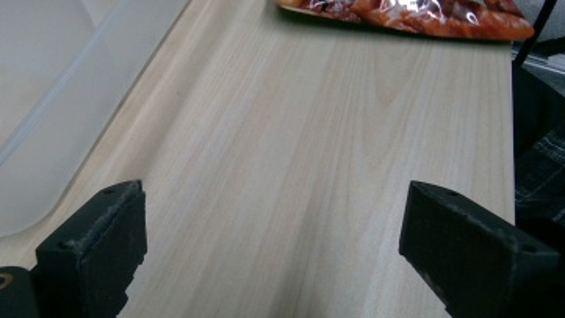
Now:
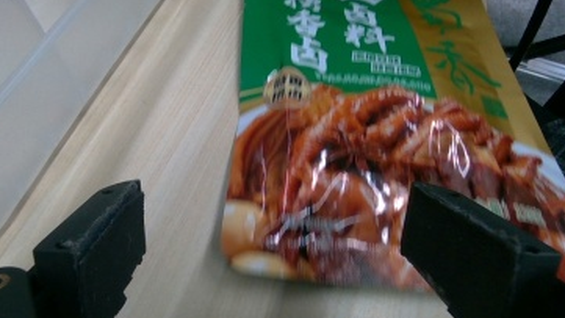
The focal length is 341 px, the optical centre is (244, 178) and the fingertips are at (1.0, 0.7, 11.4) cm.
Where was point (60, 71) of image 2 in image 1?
[107, 61]
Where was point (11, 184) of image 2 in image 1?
[62, 167]
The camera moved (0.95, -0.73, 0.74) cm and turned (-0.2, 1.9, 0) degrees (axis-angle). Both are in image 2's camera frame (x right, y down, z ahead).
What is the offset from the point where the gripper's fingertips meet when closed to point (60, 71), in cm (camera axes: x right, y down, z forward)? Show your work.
In image 1: (107, 61)
Lens distortion: small
Corrected for the turn = (107, 61) rotated by (0.2, -1.9, 0) degrees = (94, 58)
Parallax in x = 94 - 60 = 34 px
Pixels from centre = 94 - 244 = -150 px
Depth = (focal length × move right - pixels from centre × move ahead) / parallax = (341 × 0.95 - (-150) × 0.74) / 34 = (323.95 - (-111)) / 34 = 434.95 / 34 = 12.8 cm
Right of the camera = (x - centre x) × depth / focal length = (60 - 244) × 12.8 / 341 = -6.9 cm
Down from the camera = (y - centre y) × depth / focal length = (71 - 178) × 12.8 / 341 = -4.0 cm
Offset = (right, down, depth) - fingertips = (-6.9, -4.0, 12.8) - (1.0, 0.7, 11.4) = (-7.9, -4.7, 1.4) cm
Would the fingertips close on that exact spot? no
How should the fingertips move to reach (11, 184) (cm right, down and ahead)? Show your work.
In image 1: (62, 167)
Lens distortion: small
Corrected for the turn = (62, 167) rotated by (0.2, -1.9, 0) degrees = (47, 166)
Parallax in x = 47 - 11 = 36 px
Pixels from centre = 47 - 244 = -197 px
Depth = (focal length × move right - pixels from centre × move ahead) / parallax = (341 × 0.95 - (-197) × 0.74) / 36 = (323.95 - (-145.78)) / 36 = 469.73 / 36 = 13.0 cm
Right of the camera = (x - centre x) × depth / focal length = (11 - 244) × 13.0 / 341 = -8.9 cm
Down from the camera = (y - centre y) × depth / focal length = (184 - 178) × 13.0 / 341 = 0.2 cm
Offset = (right, down, depth) - fingertips = (-8.9, 0.2, 13.0) - (1.0, 0.7, 11.4) = (-9.9, -0.5, 1.6) cm
Would the fingertips close on that exact spot? no
